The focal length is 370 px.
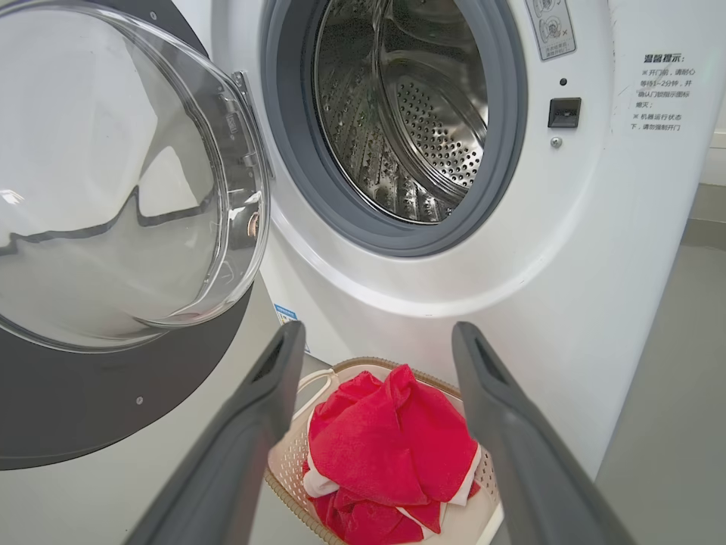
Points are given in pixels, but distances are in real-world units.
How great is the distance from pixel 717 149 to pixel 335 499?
53.46 inches

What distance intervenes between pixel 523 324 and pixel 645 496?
34.0 cm

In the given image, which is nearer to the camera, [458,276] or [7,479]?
[458,276]

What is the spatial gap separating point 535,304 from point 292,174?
0.388 meters

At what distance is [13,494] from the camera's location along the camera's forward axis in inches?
26.00

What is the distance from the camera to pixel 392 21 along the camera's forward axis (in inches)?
29.90

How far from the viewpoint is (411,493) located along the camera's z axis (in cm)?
44.0

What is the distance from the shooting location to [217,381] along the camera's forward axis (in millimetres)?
837

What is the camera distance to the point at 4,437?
0.887 feet

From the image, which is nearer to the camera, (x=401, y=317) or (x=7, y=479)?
(x=401, y=317)

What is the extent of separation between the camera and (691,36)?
233 millimetres

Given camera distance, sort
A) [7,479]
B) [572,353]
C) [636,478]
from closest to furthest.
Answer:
[572,353] → [636,478] → [7,479]

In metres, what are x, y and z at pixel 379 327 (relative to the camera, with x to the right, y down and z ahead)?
(0.024, 0.086, 0.579)

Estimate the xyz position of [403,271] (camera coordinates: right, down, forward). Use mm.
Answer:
(55, -2, 520)

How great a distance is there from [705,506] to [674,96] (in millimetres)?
539

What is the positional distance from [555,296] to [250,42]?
483mm

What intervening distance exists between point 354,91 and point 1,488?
1.064 m

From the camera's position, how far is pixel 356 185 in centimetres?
63.5

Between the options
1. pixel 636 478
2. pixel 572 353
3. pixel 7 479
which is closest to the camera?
pixel 572 353

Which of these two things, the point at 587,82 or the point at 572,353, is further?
the point at 572,353

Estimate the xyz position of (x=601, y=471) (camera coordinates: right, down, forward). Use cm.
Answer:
(35.2, 29.3, 51.7)

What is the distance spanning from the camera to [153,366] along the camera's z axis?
38.4cm

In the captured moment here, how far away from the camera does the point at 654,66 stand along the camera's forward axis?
25.1 centimetres
